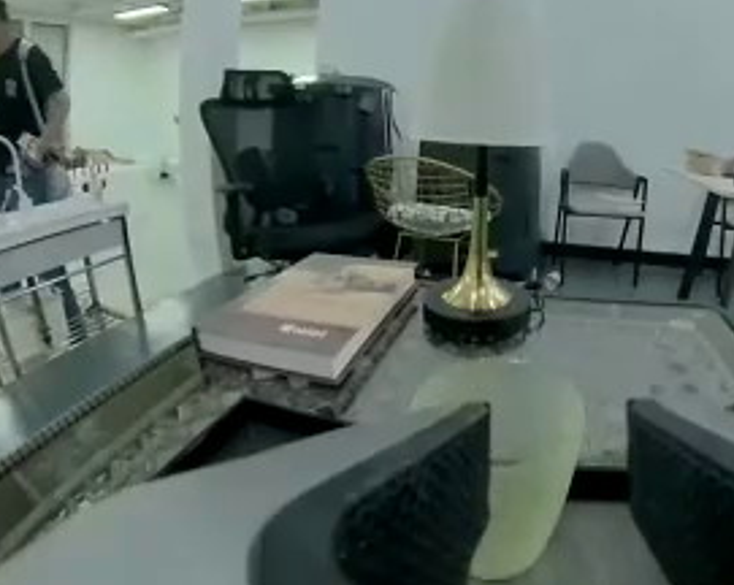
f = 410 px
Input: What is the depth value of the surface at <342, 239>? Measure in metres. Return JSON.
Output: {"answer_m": 1.56}
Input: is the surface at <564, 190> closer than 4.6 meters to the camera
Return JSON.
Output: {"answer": true}
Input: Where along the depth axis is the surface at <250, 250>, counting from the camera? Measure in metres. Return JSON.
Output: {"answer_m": 1.57}
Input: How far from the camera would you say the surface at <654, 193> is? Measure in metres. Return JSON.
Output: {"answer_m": 2.03}
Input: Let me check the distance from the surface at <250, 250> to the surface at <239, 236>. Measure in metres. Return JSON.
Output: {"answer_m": 0.06}
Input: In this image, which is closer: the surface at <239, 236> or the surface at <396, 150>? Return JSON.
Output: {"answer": "surface at <239, 236>"}
